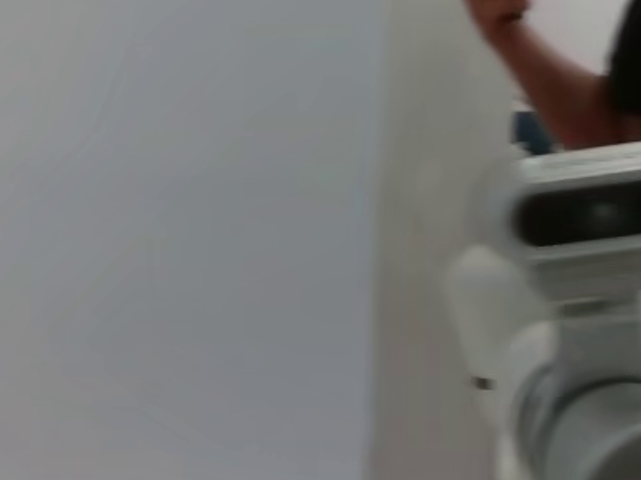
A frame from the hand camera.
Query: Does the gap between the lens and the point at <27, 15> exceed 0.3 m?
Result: Yes.
